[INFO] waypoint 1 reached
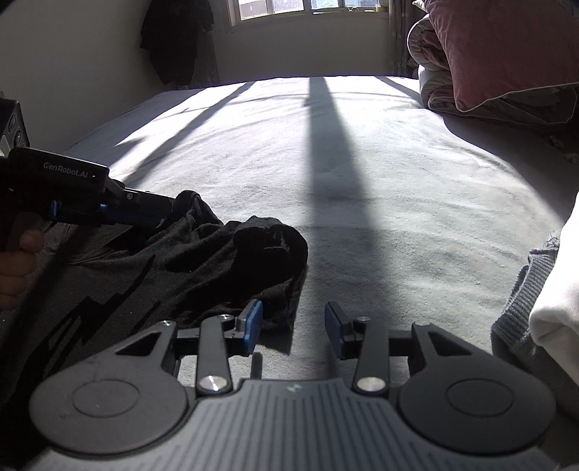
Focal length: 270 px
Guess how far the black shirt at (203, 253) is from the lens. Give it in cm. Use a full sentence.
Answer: Measured from the camera, the black shirt at (203, 253) is 19.7 cm away.
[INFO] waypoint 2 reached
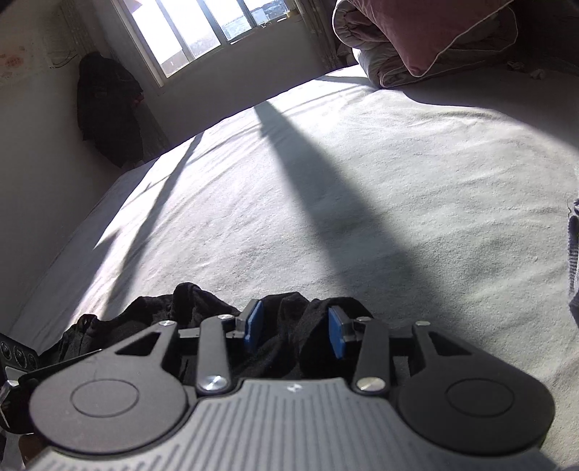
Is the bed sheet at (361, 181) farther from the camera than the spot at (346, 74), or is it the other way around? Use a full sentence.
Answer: Given the bed sheet at (361, 181) and the spot at (346, 74), the farther one from the lens is the spot at (346, 74).
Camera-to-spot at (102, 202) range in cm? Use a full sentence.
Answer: The z-distance from the camera to the spot at (102, 202) is 117.5 cm.
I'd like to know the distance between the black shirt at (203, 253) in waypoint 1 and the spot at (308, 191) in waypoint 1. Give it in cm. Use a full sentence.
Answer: The estimated distance from the spot at (308, 191) in waypoint 1 to the black shirt at (203, 253) in waypoint 1 is 14.2 cm.
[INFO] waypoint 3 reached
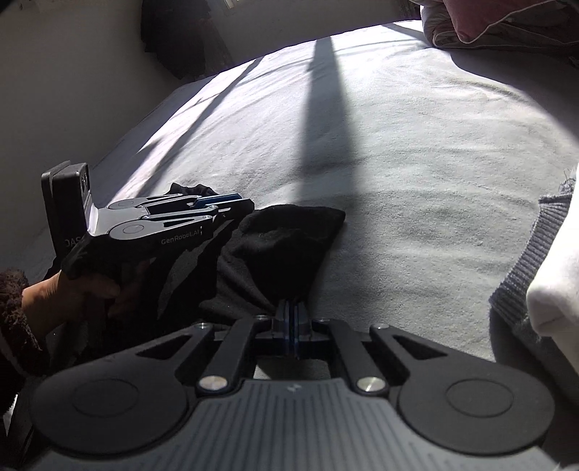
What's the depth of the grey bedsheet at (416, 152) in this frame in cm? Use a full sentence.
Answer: The depth at the grey bedsheet at (416, 152) is 21.3 cm.
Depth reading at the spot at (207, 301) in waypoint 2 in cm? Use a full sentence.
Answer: The spot at (207, 301) in waypoint 2 sits 19.7 cm from the camera.
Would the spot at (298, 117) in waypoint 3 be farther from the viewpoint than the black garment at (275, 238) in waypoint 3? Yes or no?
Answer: Yes
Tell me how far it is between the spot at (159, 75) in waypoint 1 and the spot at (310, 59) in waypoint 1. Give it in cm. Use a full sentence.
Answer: distance from the spot at (159, 75) in waypoint 1 to the spot at (310, 59) in waypoint 1 is roughly 130.8 cm
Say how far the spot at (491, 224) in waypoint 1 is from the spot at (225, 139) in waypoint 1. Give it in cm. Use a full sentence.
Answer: Taking depth into account, the spot at (491, 224) in waypoint 1 and the spot at (225, 139) in waypoint 1 are 45.6 cm apart.
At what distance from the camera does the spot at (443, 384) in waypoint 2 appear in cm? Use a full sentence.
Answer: The z-distance from the camera to the spot at (443, 384) in waypoint 2 is 5.2 cm.
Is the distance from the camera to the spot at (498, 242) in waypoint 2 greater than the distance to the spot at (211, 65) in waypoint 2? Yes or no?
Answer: No
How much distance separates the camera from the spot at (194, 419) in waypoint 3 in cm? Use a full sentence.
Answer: The camera is separated from the spot at (194, 419) in waypoint 3 by 4.4 cm.
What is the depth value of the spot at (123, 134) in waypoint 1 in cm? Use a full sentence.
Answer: Relative to the camera, the spot at (123, 134) in waypoint 1 sits at a depth of 76.3 cm.
